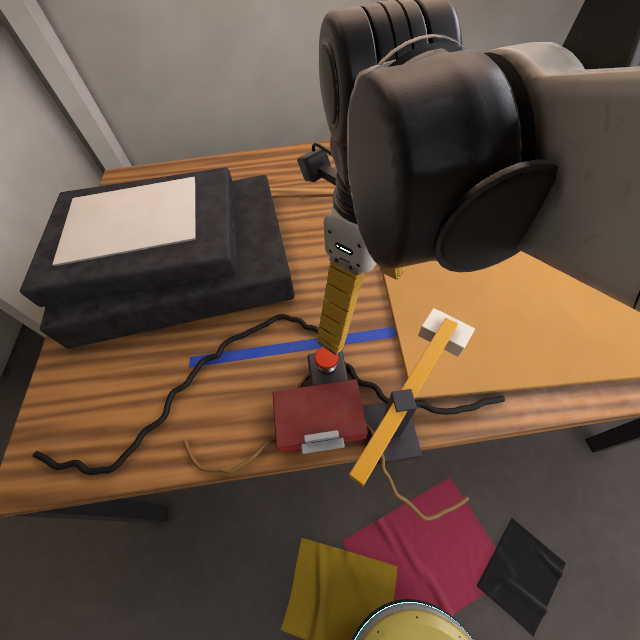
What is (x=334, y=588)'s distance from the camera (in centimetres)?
129.3

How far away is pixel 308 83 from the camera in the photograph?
2.084 metres

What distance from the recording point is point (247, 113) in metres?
2.180

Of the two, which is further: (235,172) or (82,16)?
(82,16)

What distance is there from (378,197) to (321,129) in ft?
8.292

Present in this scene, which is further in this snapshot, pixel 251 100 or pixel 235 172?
pixel 251 100

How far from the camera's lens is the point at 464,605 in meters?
1.243

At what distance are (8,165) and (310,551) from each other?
2.220 meters

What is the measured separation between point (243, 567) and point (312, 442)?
0.954 metres

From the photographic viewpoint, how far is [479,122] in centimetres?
11.6

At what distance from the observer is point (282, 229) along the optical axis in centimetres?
126.0

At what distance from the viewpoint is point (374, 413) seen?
850 millimetres

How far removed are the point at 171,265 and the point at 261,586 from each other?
4.165 ft

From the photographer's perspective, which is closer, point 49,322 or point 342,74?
point 342,74

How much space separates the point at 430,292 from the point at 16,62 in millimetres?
2388

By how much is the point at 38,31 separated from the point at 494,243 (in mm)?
2469

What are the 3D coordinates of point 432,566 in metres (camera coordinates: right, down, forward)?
(0.441, 0.966, 1.311)

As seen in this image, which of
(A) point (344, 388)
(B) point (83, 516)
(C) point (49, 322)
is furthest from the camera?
(B) point (83, 516)

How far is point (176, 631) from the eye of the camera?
125.5 cm

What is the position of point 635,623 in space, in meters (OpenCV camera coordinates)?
(1.125, 1.082, 1.194)

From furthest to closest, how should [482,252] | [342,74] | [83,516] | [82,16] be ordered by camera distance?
[82,16] > [83,516] > [342,74] > [482,252]

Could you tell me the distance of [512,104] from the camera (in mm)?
117

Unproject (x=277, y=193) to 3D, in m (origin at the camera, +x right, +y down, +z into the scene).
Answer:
(-0.172, -0.511, 1.353)
